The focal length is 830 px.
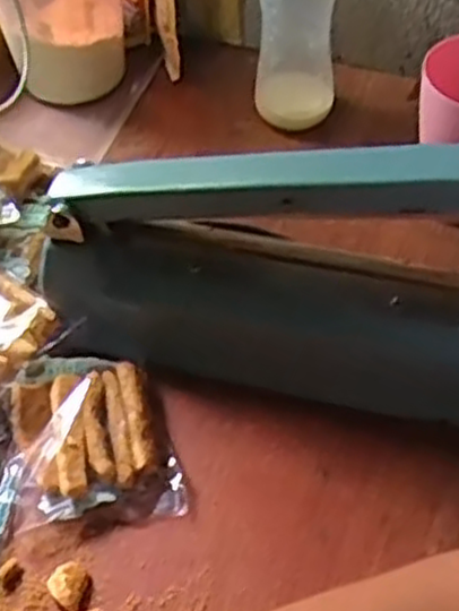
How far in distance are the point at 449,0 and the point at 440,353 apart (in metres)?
0.33

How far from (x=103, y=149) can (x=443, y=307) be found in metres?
0.34

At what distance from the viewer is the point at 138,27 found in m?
0.74

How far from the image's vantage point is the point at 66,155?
68.0 cm

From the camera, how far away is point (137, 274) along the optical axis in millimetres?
500

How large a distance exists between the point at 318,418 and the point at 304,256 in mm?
102

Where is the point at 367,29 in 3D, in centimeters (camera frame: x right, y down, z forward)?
(11.8, -23.3, 71.0)

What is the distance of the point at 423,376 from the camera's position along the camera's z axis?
0.48 metres

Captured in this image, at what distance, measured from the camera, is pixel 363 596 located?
0.35 m

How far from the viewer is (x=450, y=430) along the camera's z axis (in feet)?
1.62

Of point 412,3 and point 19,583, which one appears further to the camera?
point 412,3

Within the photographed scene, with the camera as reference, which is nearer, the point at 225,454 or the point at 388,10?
the point at 225,454

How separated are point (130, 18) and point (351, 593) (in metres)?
0.55

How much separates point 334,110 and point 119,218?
0.30 metres

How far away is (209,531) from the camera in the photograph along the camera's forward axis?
1.520ft

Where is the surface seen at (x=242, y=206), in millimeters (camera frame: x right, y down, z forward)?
(7, -53, 448)

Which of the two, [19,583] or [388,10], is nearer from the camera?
[19,583]

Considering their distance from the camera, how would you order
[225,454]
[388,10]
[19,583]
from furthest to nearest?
[388,10] → [225,454] → [19,583]

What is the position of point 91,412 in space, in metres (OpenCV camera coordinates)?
(-0.082, 0.064, 0.490)

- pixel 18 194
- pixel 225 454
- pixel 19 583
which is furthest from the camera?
pixel 18 194

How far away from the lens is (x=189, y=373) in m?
0.52

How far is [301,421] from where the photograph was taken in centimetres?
50.8

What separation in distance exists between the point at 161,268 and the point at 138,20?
0.33 m
